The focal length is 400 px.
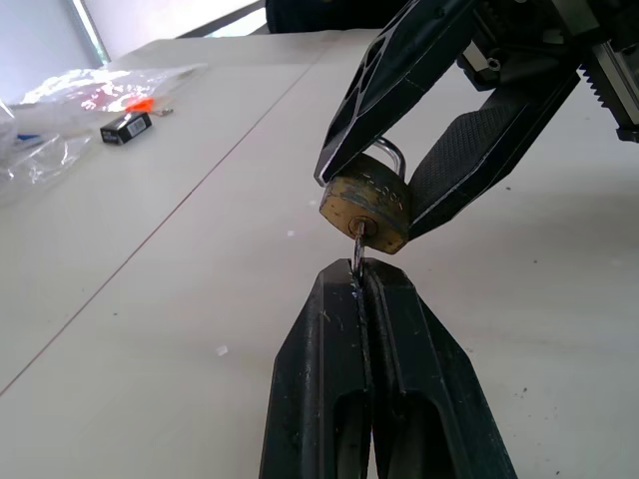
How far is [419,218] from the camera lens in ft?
0.35

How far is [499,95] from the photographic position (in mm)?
115

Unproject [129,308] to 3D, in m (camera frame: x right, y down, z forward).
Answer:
(-0.103, 0.037, 0.211)

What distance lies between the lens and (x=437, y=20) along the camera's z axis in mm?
89

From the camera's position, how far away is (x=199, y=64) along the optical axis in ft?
1.88

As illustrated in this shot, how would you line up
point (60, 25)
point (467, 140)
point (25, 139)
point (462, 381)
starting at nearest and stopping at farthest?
point (462, 381) < point (467, 140) < point (25, 139) < point (60, 25)

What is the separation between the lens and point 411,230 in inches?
4.20

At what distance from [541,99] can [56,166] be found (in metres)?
0.40

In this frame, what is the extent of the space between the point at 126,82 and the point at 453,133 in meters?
0.51

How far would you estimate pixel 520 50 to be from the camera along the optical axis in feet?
0.38

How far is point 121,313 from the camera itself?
8.25 inches

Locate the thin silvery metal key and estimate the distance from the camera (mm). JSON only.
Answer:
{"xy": [357, 250], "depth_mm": 95}

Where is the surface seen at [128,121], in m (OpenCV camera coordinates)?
(-0.193, -0.120, 0.394)

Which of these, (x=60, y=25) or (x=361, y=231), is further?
(x=60, y=25)

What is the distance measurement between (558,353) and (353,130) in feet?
0.43

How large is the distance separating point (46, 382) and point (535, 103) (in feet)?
0.74

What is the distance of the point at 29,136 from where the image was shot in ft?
1.24

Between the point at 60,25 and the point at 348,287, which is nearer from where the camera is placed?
the point at 348,287
